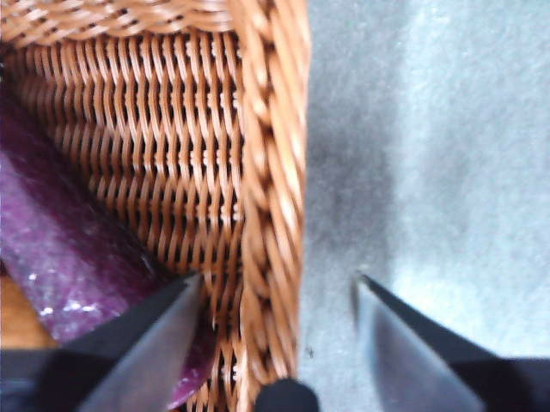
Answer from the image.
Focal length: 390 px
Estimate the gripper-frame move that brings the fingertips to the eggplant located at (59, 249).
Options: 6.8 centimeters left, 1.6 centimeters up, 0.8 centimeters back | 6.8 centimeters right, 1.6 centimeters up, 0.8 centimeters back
6.8 centimeters left, 1.6 centimeters up, 0.8 centimeters back

